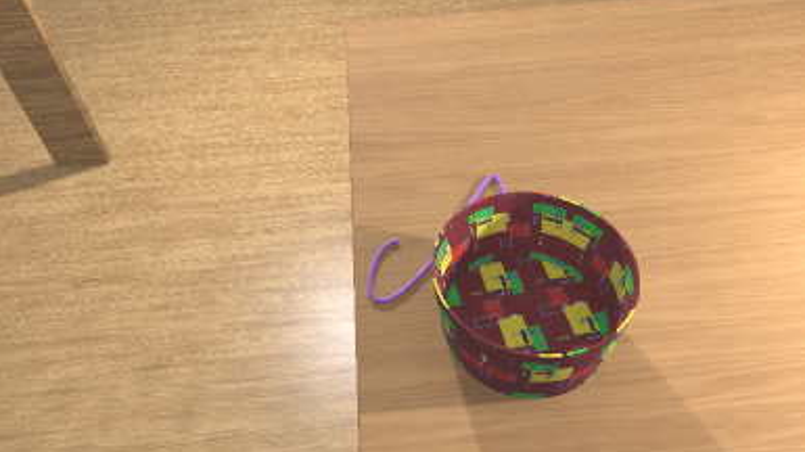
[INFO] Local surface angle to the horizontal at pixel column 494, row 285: 0 degrees
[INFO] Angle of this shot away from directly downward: 41 degrees
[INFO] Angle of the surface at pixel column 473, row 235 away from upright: 7 degrees
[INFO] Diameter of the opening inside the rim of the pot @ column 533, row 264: 0.168 metres
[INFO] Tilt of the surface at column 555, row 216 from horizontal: 84 degrees
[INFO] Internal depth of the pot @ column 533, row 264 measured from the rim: 0.084 metres
